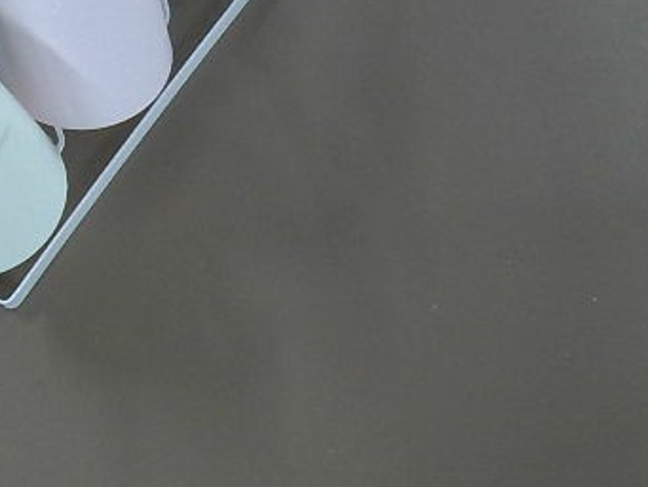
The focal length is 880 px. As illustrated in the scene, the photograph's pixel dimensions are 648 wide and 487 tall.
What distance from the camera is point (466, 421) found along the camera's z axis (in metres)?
0.446

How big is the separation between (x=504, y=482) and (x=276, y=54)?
0.255 m

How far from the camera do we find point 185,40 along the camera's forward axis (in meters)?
0.487

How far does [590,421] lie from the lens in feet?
1.481

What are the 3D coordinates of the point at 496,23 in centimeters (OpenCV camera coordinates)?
(9.5, -12.0, 50.6)

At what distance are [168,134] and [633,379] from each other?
0.274 meters

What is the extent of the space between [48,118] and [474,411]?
24.8 cm

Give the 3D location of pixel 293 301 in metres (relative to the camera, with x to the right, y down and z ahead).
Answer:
(-0.016, 0.030, 0.454)

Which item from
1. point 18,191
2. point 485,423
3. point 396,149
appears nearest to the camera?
point 18,191

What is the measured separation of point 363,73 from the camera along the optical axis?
49.1cm

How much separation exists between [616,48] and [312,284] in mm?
216

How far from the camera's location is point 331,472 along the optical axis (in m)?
0.432

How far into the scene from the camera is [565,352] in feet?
1.509

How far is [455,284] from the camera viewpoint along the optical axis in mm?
464

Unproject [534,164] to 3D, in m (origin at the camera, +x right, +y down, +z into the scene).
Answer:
(0.113, -0.042, 0.486)

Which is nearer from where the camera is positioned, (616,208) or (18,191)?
(18,191)

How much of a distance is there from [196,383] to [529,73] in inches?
9.72

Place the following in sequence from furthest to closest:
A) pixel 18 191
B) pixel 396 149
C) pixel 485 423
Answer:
pixel 396 149 → pixel 485 423 → pixel 18 191

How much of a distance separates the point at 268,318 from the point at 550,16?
0.759ft

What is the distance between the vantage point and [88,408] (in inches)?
16.91

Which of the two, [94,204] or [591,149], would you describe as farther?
[591,149]

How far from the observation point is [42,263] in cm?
44.3
